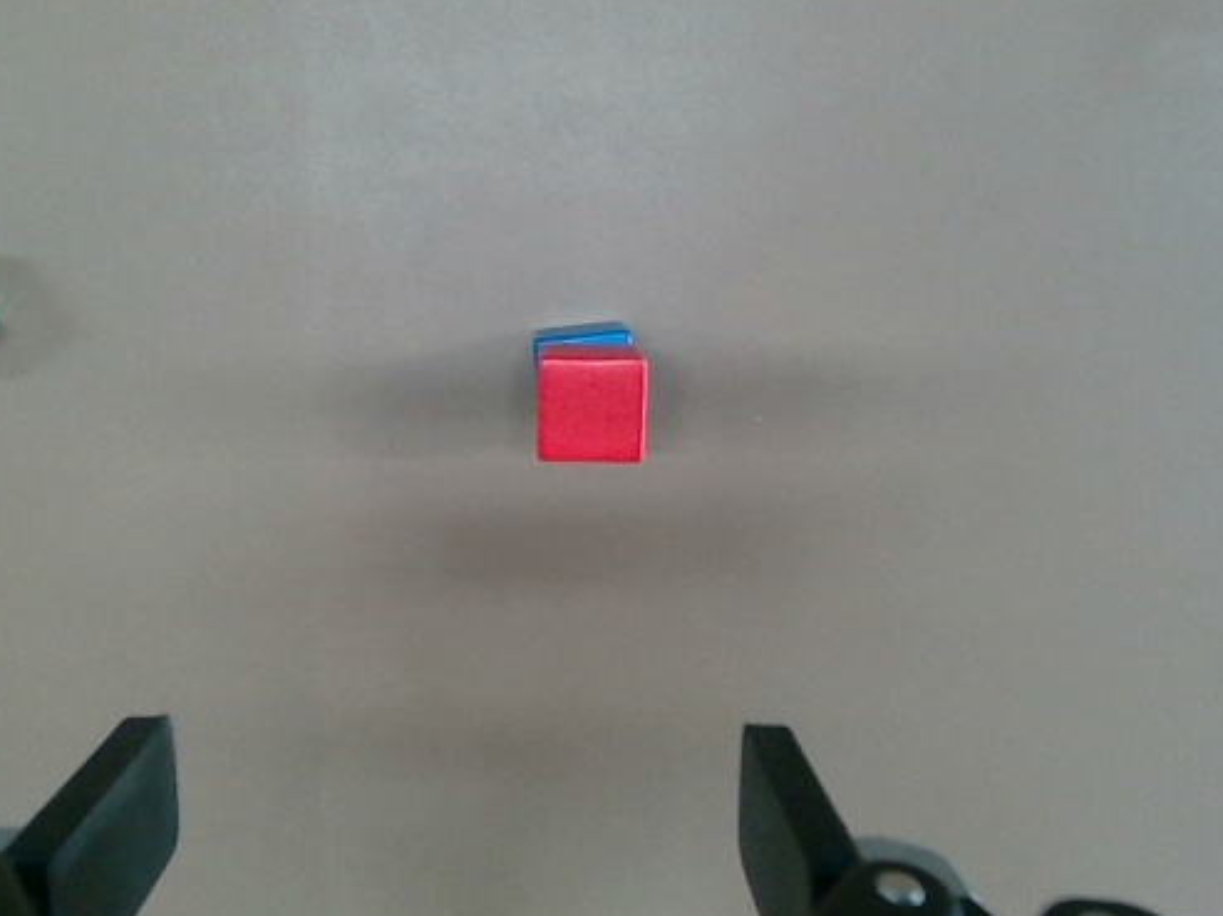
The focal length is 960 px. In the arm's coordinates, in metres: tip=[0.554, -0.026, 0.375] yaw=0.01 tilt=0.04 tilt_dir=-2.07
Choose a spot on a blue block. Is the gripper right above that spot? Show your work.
Blue block: at (609, 333)
Where the gripper would land: (517, 397)
Gap right in the image ≈ 0.047 m
Gap up in the image ≈ 0.040 m
Image right, in the arm's axes = (cos(yaw), sin(yaw)) = (cos(0.01), sin(0.01)) = (1.000, 0.010)
Image up, in the arm's axes = (-sin(yaw), cos(yaw)) = (-0.010, 1.000)
Move = gap right · image right + gap up · image up = 0.047 · (1.000, 0.010) + 0.040 · (-0.010, 1.000) = (0.047, 0.040) m
Target = tip + move = (0.554, -0.026) + (0.047, 0.040) = (0.601, 0.014) m
Distance to move = √(0.047² + 0.040²) = 0.062 m
Lined up (within 0.02 m)? 0.062 ≥ 0.02, so no
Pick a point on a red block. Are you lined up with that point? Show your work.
Red block: at (591, 390)
Where the gripper would land: (517, 397)
Gap right in the image ≈ 0.036 m
Gap up in the image ≈ 0.018 m
Image right, in the arm's axes = (cos(yaw), sin(yaw)) = (cos(0.01), sin(0.01)) = (1.000, 0.010)
Image up, in the arm's axes = (-sin(yaw), cos(yaw)) = (-0.010, 1.000)
Move = gap right · image right + gap up · image up = 0.036 · (1.000, 0.010) + 0.018 · (-0.010, 1.000) = (0.036, 0.018) m
Target = tip + move = (0.554, -0.026) + (0.036, 0.018) = (0.590, -0.008) m
Distance to move = √(0.036² + 0.018²) = 0.040 m
Lined up (within 0.02 m)? 0.040 ≥ 0.02, so no
